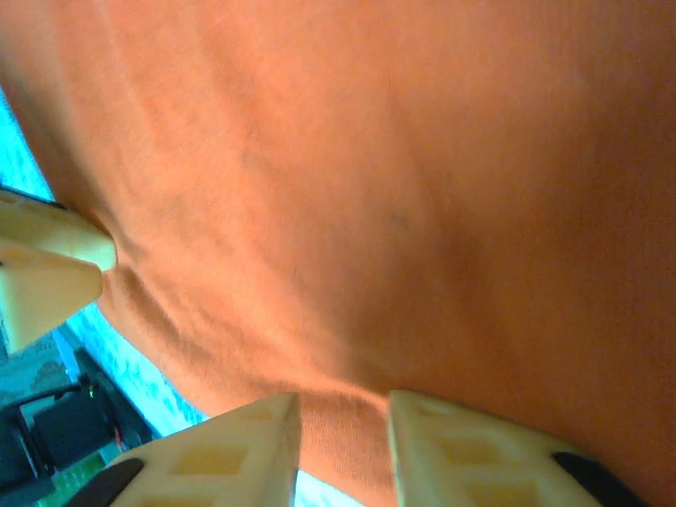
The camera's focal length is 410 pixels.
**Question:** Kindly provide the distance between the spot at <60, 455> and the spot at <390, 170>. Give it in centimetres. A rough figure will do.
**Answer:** roughly 45 centimetres

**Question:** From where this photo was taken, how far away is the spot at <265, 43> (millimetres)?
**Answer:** roughly 85 millimetres

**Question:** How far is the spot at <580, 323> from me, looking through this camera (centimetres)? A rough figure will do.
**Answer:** roughly 6 centimetres

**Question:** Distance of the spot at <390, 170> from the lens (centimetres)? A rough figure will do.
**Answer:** roughly 8 centimetres

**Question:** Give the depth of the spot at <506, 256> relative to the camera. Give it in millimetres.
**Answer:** roughly 66 millimetres

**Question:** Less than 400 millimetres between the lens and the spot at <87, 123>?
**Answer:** yep

